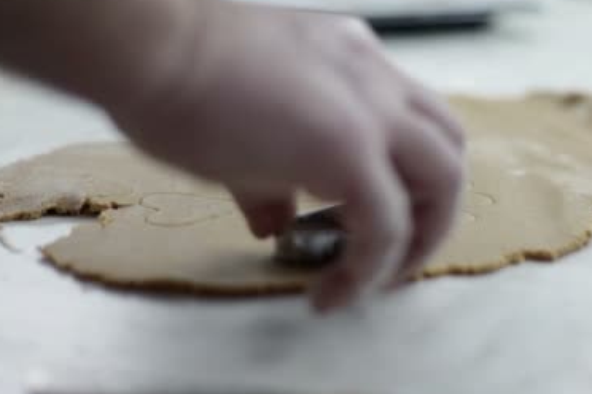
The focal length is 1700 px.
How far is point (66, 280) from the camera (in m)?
0.888
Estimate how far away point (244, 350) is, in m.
0.809
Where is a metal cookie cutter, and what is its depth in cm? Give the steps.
Pixel: (312, 240)
Edges: (276, 261), (341, 221)
Size in pixels = √((341 − 276)² + (261 − 221)²) = 76 px
True size ≈ 4.0 cm
Depth = focal length × true size / size in pixels = 1700 × 4.0 / 76 = 89.5 cm
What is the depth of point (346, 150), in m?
0.737
